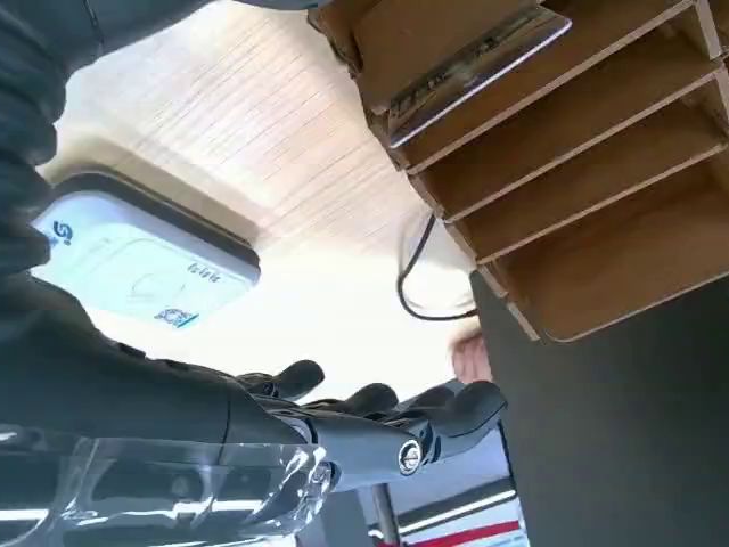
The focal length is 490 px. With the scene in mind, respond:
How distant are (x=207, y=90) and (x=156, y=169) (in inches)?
2.32

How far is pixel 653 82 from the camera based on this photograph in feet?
0.552

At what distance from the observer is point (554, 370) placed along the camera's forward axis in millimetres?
310

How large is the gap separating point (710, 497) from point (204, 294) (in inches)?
11.94

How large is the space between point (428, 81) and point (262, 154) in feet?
0.491

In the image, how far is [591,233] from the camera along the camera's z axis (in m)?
0.240

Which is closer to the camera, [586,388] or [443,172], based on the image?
[443,172]

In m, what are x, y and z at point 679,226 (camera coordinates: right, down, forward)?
(0.144, -0.022, 0.218)

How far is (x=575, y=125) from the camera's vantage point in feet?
0.590

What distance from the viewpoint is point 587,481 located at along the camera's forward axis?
0.858 feet

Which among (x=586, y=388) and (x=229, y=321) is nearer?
(x=586, y=388)

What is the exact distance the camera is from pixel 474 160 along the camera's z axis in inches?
7.91

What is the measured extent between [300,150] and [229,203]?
0.059m

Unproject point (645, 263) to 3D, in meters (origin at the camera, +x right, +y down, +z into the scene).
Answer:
(0.129, -0.004, 0.220)

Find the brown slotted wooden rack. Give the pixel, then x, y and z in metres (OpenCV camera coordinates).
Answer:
[628,148], at (0.107, -0.051, 0.195)

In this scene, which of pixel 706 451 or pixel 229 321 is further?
pixel 229 321

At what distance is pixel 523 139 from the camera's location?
191mm

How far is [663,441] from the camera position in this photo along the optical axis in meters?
0.247
